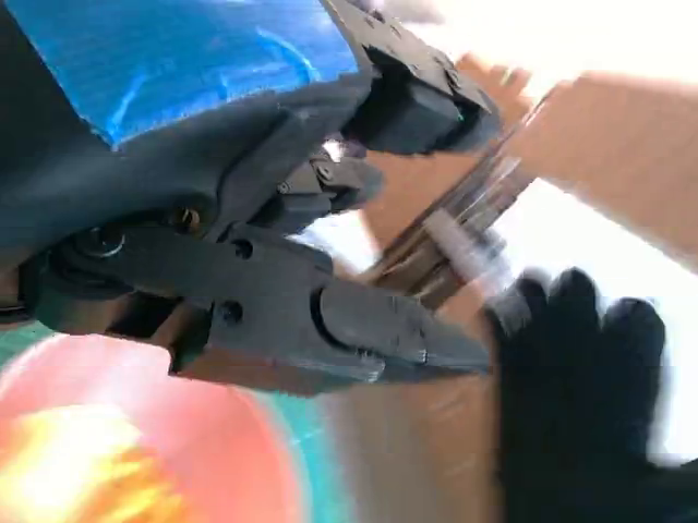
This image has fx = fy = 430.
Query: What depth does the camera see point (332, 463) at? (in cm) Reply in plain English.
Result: In camera coordinates, point (332, 463) has a depth of 47.9 centimetres.
